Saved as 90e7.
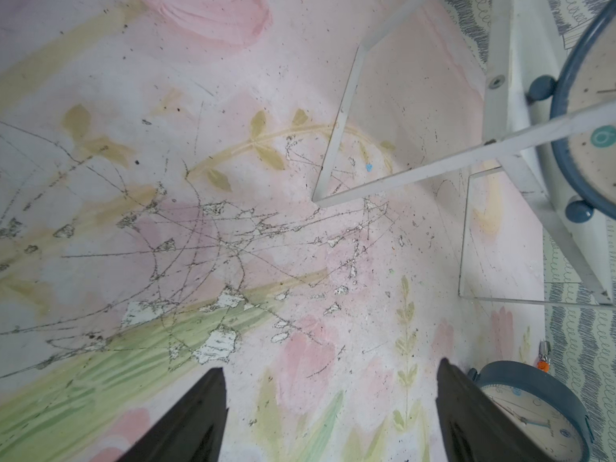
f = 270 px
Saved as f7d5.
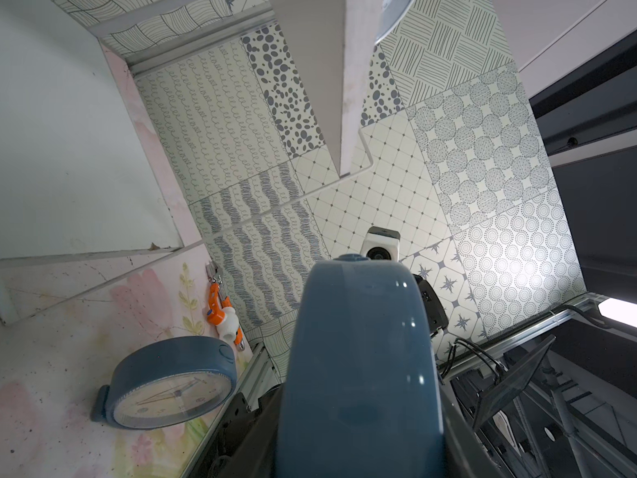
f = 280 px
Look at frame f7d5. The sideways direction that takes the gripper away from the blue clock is right.
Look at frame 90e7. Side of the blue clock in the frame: right.
